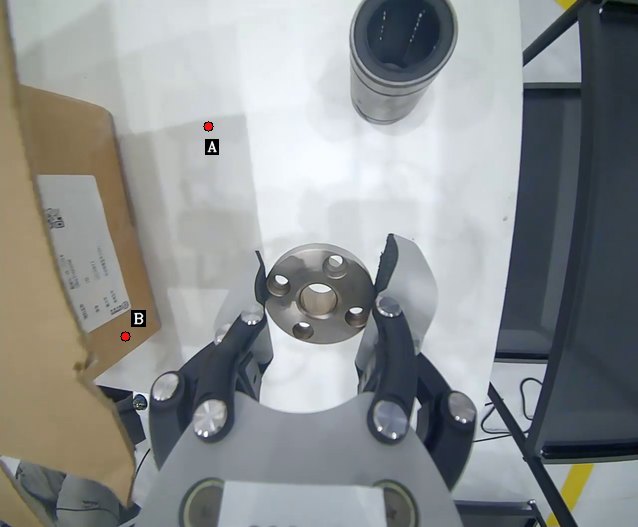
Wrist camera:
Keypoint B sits 22.0cm from the camera.
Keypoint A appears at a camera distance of 20.2cm.
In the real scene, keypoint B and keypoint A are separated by 21.2cm, point to point.
